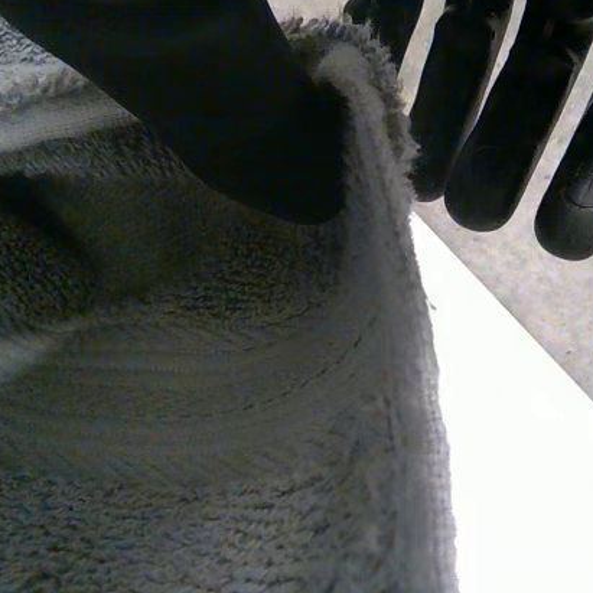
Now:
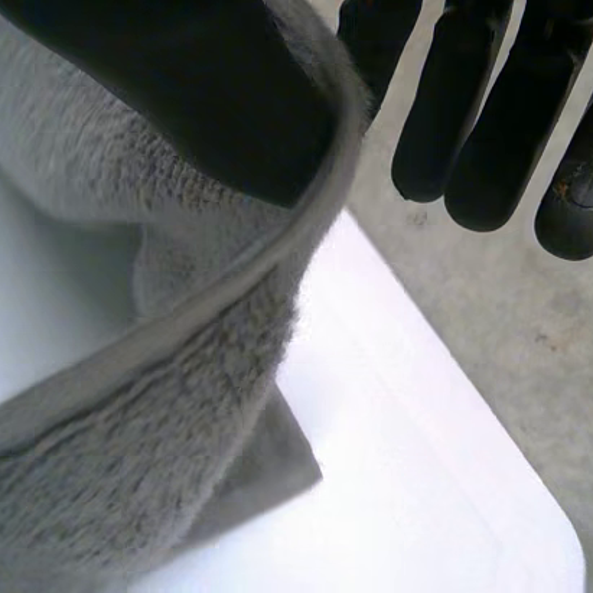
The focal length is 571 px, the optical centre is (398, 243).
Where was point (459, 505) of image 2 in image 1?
[592, 506]
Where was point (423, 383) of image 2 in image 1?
[521, 375]
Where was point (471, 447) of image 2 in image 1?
[584, 442]
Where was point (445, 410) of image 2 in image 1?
[549, 403]
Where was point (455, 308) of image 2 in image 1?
[537, 293]
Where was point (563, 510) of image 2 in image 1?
out of view
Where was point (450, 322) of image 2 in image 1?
[534, 309]
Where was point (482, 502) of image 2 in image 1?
out of view
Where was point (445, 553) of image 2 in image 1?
out of view
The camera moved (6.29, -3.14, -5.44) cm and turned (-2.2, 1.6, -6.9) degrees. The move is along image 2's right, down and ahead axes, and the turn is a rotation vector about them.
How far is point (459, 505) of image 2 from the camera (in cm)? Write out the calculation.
Same point in image 1: (592, 506)
Lens distortion: small
With the camera's turn undone = (592, 506) rotated by (2.2, -1.6, 6.9) degrees = (541, 498)
Parallax in x = 541 - 459 = 82 px
Pixels from centre = 541 - 398 = 143 px
Depth = (focal length * move right - pixels from centre * move ahead) / parallax = (571 * 6.29 - 143 * (-5.44)) / 82 = (3591.59 - (-777.92)) / 82 = 4369.51 / 82 = 53.3 cm
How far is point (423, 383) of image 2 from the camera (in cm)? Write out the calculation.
Same point in image 1: (521, 375)
Lens distortion: small
With the camera's turn undone = (521, 375) rotated by (2.2, -1.6, 6.9) degrees = (488, 364)
Parallax in x = 488 - 423 = 65 px
Pixels from centre = 488 - 398 = 90 px
Depth = (focal length * move right - pixels from centre * move ahead) / parallax = (571 * 6.29 - 90 * (-5.44)) / 65 = (3591.59 - (-489.6)) / 65 = 4081.19 / 65 = 62.8 cm
